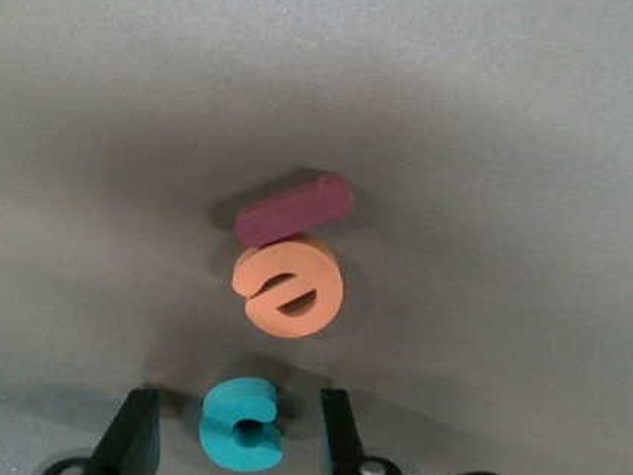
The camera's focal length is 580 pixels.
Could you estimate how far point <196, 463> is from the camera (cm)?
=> 16
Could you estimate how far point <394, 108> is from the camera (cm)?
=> 13
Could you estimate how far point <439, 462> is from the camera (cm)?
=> 17
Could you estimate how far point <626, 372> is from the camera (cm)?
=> 16
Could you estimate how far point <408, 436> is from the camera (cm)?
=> 16
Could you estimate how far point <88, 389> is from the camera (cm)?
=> 15
